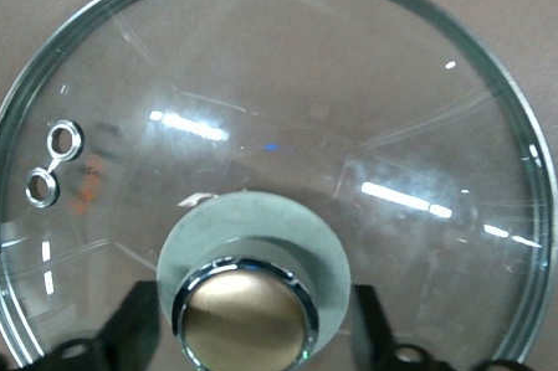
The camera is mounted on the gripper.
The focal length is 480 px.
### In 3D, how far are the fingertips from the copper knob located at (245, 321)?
1.2 in, roughly.

